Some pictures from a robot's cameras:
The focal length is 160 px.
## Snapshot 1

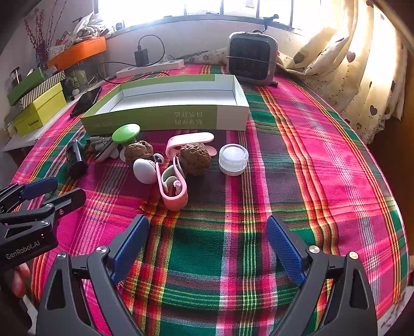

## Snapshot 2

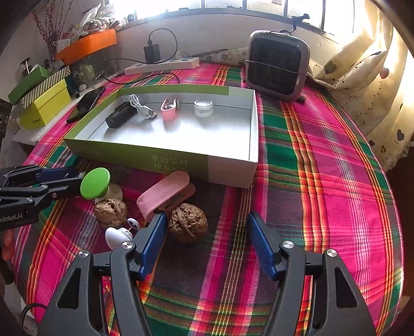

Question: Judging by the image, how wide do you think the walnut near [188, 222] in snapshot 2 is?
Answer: Roughly 2.7 centimeters

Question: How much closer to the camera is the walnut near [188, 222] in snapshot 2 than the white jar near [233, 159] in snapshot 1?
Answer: 4.0 centimeters

